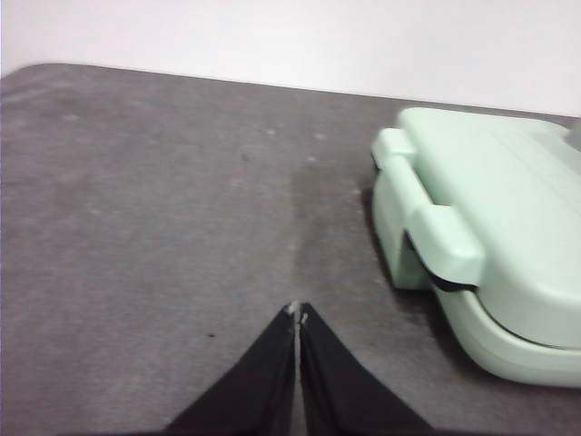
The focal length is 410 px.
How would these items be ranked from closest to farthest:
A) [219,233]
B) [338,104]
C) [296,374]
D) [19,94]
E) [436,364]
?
1. [296,374]
2. [436,364]
3. [219,233]
4. [19,94]
5. [338,104]

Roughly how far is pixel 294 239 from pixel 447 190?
130mm

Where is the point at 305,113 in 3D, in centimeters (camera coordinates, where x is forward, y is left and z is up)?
(59.4, -1.2, 15.2)

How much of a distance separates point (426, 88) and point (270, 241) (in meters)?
0.505

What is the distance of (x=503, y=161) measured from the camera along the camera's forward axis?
30.0 centimetres

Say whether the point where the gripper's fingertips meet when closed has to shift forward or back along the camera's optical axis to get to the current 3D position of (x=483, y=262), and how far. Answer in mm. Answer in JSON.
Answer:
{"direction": "forward", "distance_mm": 96}

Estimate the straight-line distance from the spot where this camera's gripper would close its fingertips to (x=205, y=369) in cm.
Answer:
13.5

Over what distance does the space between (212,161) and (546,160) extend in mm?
308

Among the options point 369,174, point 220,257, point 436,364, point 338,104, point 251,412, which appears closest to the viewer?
point 251,412

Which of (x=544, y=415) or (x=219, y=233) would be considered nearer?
(x=544, y=415)

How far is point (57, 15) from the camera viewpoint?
2.036 feet

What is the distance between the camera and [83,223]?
1.081 ft

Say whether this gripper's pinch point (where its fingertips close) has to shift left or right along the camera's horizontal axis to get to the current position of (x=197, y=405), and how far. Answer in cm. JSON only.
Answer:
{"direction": "left", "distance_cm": 1.9}

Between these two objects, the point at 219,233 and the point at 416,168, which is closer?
the point at 416,168

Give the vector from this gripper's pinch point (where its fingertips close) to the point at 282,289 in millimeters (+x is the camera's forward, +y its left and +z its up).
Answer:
(170, 11, -21)

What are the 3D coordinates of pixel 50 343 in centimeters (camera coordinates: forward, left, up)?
(23.6, 14.0, -7.1)

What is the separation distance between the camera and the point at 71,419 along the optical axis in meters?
0.202

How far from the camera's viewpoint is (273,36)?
65.2 cm

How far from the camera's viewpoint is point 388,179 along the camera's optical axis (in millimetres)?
315

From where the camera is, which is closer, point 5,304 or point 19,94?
point 5,304

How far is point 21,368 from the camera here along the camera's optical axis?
22.1 cm

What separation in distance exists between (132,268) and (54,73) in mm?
488

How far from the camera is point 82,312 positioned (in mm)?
257

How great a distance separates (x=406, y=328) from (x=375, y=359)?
0.036 m

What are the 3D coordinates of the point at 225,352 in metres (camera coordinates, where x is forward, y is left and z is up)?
(0.245, 0.042, -0.080)

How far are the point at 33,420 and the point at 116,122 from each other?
0.377 metres

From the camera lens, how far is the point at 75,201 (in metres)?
0.355
